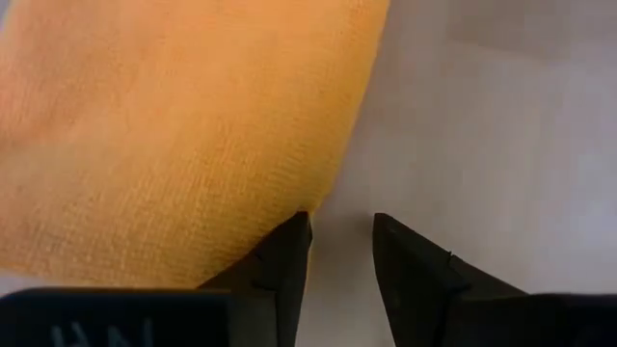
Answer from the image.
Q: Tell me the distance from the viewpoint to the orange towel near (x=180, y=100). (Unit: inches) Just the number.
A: 4.2
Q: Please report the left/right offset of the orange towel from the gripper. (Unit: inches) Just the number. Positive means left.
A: +2.2
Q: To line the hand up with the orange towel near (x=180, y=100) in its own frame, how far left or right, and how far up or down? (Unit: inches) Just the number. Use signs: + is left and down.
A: (+2.2, -1.7)
